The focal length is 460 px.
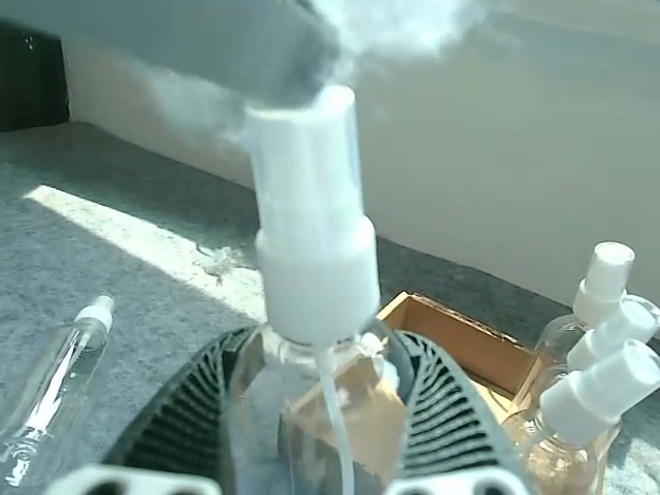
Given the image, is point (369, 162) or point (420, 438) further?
point (369, 162)

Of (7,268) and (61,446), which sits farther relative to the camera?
(7,268)

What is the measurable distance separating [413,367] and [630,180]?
0.378 metres

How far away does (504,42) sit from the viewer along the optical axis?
0.394 m

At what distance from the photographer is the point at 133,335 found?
1.095 feet

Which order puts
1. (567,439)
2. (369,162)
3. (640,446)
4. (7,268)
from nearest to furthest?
(567,439) < (640,446) < (7,268) < (369,162)

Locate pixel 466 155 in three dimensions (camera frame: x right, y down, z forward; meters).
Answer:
(0.121, -0.090, 0.451)

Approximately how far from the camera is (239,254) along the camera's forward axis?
1.489ft

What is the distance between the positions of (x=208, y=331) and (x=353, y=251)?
0.931ft

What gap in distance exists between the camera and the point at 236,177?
1.964 feet

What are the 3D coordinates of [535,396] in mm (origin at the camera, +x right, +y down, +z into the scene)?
(116, 89, 279)

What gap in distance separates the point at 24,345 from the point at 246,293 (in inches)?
6.30

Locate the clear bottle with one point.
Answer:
(309,413)

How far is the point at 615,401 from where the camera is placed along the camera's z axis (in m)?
0.166

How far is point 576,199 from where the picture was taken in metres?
0.420

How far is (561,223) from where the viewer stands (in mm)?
435

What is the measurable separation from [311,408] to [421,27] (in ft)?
1.333

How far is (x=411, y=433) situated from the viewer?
86 millimetres
